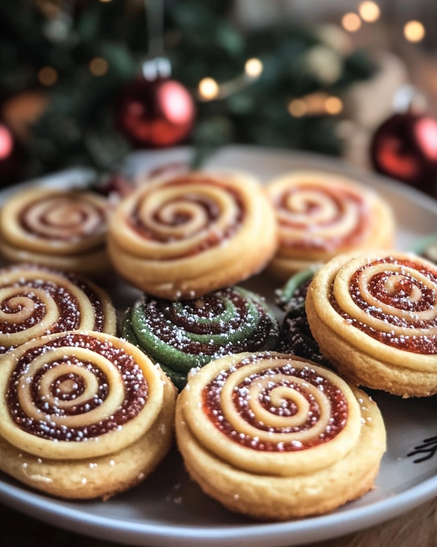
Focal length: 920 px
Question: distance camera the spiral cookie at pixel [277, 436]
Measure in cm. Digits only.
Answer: 31.0

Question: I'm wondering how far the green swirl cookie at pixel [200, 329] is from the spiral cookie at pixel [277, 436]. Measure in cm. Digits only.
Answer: 6.5

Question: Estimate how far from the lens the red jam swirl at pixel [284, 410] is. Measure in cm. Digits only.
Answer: 32.0

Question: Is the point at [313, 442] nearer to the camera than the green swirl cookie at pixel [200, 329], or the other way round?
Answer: point at [313, 442]

